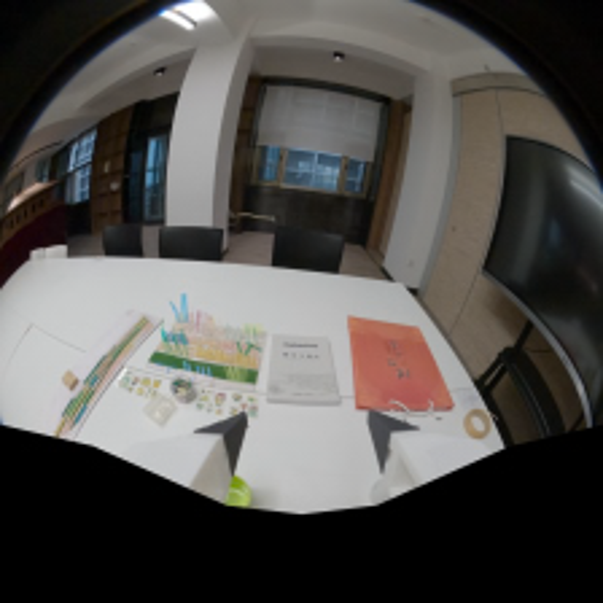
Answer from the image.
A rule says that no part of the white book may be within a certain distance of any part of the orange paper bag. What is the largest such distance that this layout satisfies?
3.9 centimetres
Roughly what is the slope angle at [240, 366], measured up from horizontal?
6°
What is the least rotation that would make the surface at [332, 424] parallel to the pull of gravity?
90°
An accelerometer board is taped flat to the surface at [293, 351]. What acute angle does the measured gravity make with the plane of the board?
87°
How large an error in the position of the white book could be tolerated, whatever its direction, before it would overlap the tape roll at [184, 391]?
16.5 centimetres
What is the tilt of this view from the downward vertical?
59°
